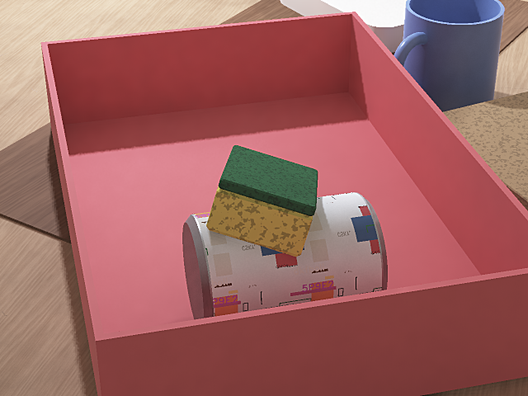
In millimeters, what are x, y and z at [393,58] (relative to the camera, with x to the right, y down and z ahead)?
(99, -106, 813)

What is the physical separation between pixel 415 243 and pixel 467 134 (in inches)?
4.76

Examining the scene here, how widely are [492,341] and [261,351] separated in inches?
5.29

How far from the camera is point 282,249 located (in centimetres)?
60.4

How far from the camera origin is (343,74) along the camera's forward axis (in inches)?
36.14

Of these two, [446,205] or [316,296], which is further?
[446,205]

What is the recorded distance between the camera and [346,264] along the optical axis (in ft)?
2.012

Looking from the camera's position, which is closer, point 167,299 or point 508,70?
point 167,299

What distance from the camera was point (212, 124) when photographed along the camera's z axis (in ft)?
2.879

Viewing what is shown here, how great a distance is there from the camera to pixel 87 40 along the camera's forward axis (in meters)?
0.845

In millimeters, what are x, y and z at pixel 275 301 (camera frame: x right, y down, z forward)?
(7, 59, 609)

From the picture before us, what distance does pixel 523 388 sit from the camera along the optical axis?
24.06 inches

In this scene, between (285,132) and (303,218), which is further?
(285,132)

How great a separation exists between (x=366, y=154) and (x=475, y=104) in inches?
3.83

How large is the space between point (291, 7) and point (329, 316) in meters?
0.600

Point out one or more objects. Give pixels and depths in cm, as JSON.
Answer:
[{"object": "sponge", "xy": [265, 200], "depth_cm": 59.7}, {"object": "can", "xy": [281, 277], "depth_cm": 60.6}]

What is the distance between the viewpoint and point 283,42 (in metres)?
0.888

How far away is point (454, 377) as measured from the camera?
602mm
